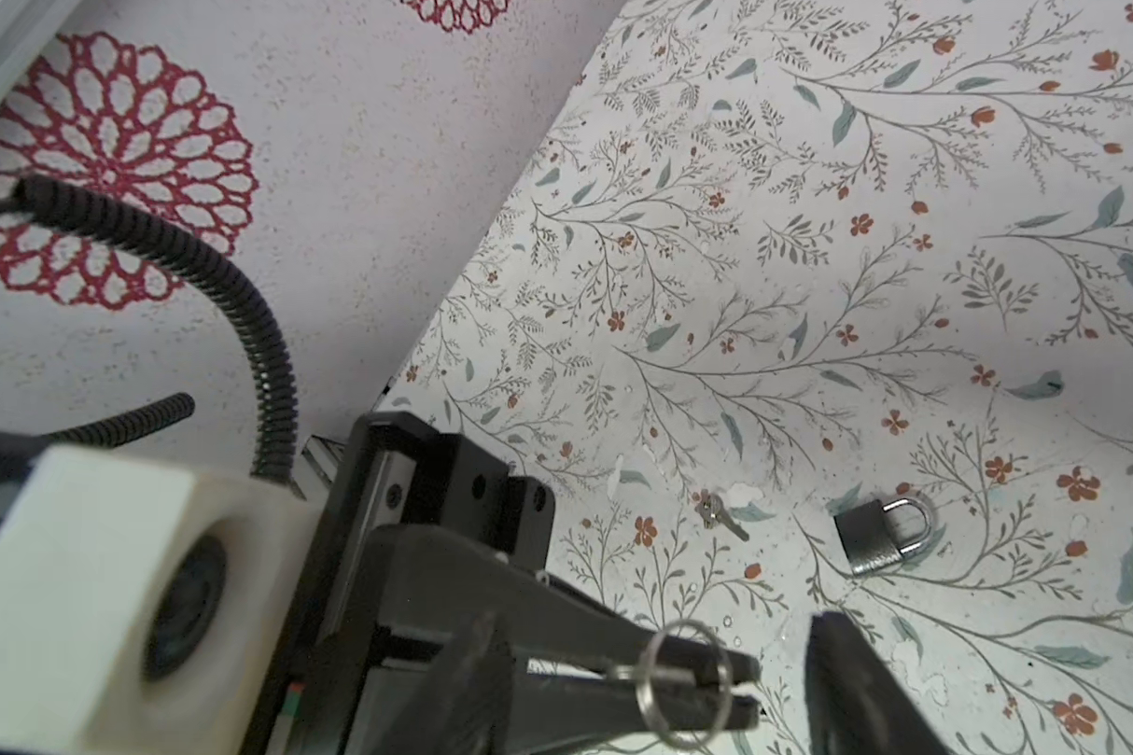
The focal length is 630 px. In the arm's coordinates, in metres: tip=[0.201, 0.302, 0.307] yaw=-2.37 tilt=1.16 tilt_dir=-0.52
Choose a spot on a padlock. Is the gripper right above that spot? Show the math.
Padlock: pixel (874, 552)
Where the gripper would land: (989, 718)
Gap right in the picture ≈ -0.034 m
Gap up in the picture ≈ 0.072 m
Picture right, in the arm's axes = (cos(yaw), sin(yaw)) = (cos(-2.37), sin(-2.37)) = (-0.717, -0.697)
Picture up, in the arm's axes = (-sin(yaw), cos(yaw)) = (0.697, -0.717)
Move = gap right × picture right + gap up × picture up = -0.034 × (-0.717, -0.697) + 0.072 × (0.697, -0.717) = (0.075, -0.028) m
Target = tip + move = (0.201, 0.302) + (0.075, -0.028) = (0.276, 0.274) m
Length of the move = √(0.075² + (-0.028)²) = 0.080 m
Lined up (within 0.02 m)? 0.080 ≥ 0.02, so no
